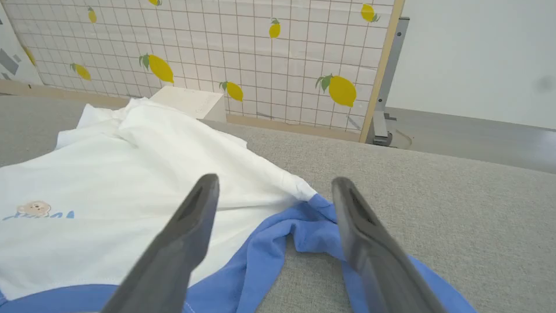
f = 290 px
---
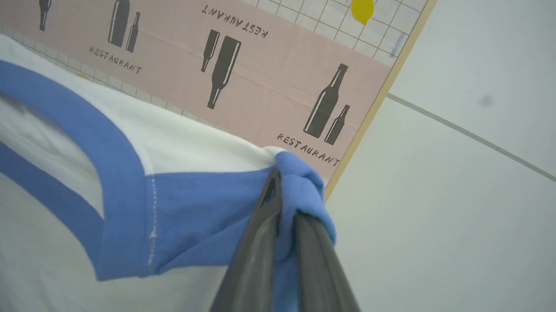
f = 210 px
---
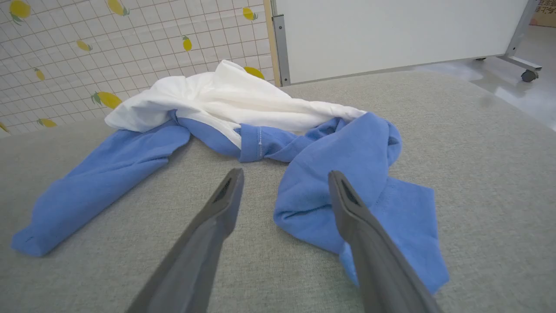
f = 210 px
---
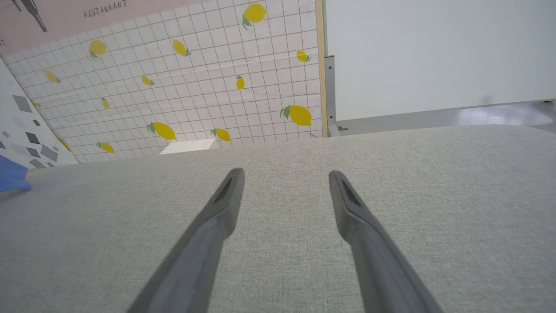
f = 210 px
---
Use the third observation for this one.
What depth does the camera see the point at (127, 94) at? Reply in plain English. 834 mm from the camera.
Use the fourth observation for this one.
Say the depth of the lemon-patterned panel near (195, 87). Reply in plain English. Somewhere near 797 mm.
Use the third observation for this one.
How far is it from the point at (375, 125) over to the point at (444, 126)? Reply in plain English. Estimated: 153 mm.
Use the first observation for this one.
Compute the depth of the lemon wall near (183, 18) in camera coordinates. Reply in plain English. The depth is 797 mm.
